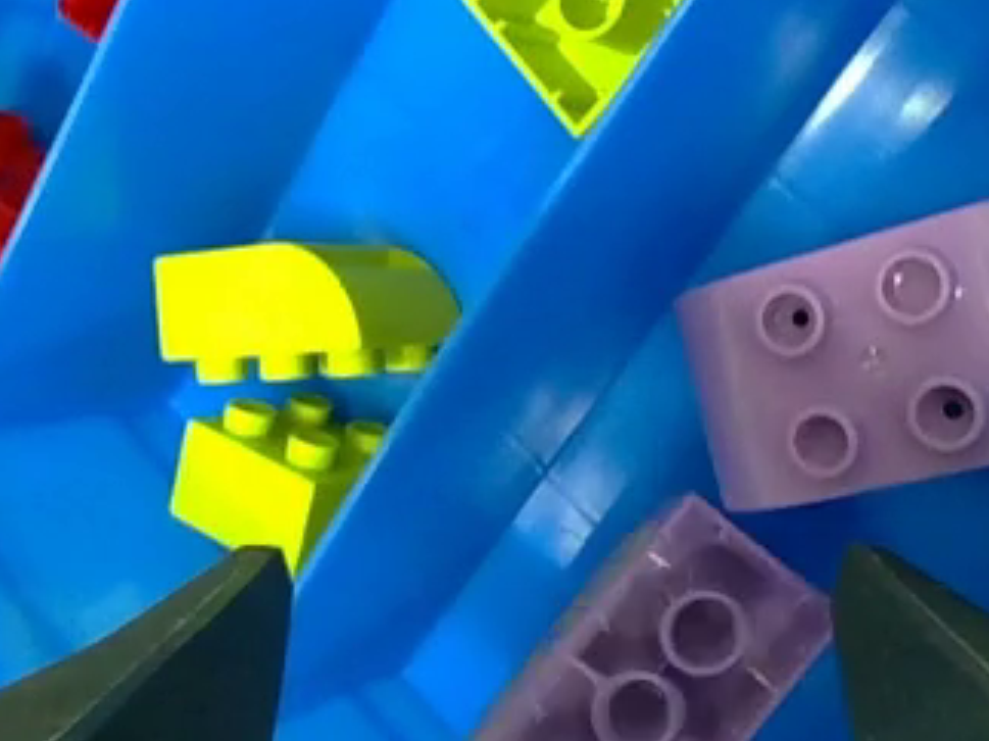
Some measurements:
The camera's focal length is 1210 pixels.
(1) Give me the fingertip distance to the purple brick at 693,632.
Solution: 3.2 centimeters.
